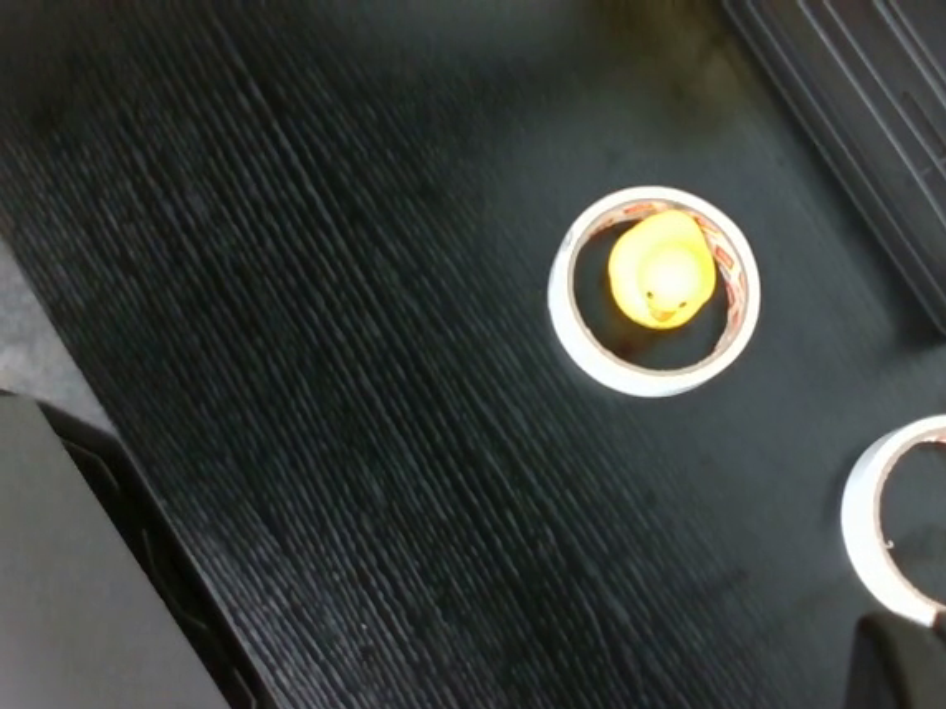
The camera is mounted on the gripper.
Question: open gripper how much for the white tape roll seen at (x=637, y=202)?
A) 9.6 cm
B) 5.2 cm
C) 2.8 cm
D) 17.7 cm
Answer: A)

